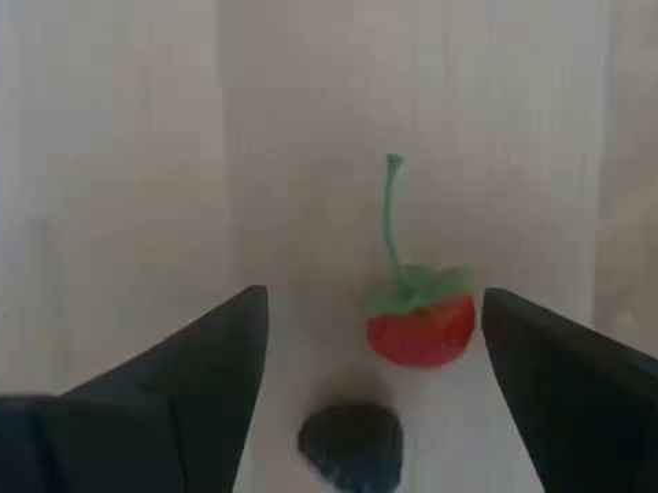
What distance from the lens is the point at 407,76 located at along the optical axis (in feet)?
0.347

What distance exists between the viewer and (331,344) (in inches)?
4.62

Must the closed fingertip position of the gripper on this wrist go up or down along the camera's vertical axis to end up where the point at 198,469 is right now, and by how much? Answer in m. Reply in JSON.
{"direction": "down", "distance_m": 0.018}

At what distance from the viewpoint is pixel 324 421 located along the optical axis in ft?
0.373

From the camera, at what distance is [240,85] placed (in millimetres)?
107

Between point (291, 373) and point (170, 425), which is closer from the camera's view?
point (170, 425)

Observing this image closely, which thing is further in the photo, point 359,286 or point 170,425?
point 359,286

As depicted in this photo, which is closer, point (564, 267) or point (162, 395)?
point (162, 395)

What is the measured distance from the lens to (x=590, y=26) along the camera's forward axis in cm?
10.3

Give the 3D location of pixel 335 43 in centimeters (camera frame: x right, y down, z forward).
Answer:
(0.1, -4.8, 10.5)

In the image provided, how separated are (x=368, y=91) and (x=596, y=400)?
79 millimetres

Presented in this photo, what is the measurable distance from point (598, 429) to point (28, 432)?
0.073 metres

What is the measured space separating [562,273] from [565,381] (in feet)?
0.153

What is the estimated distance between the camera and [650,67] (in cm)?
10.4

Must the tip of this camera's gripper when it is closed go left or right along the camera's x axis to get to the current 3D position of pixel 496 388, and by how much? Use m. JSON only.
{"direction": "right", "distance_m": 0.034}

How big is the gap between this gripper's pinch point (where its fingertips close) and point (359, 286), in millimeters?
10

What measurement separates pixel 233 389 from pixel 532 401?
0.188ft

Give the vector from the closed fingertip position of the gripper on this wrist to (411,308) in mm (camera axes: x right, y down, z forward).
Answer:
(10, -2, 1)

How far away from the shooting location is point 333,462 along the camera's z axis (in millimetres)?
107

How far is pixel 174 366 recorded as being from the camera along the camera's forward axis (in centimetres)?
6.8

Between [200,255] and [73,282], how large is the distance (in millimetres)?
35

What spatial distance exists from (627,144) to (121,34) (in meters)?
0.125

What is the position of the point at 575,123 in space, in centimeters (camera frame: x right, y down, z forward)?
(6.0, -3.0, 10.7)

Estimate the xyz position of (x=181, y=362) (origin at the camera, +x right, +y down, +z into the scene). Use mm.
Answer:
(-23, 18, 69)

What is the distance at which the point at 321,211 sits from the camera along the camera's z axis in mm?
112
